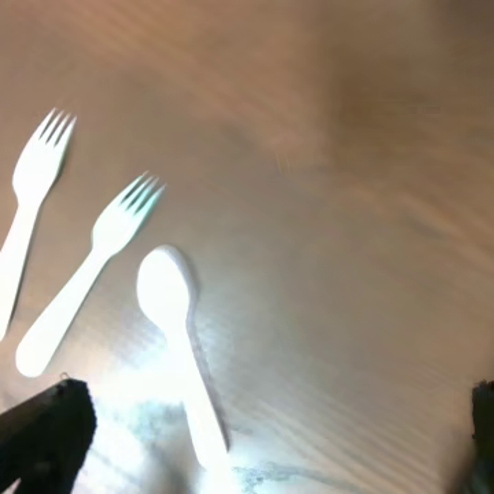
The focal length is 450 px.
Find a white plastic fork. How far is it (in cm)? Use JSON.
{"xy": [126, 212], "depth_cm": 31.1}
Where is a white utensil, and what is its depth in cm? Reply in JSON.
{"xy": [166, 292], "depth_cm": 31.4}
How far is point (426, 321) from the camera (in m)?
0.31
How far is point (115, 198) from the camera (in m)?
0.31
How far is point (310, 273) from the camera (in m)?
0.31
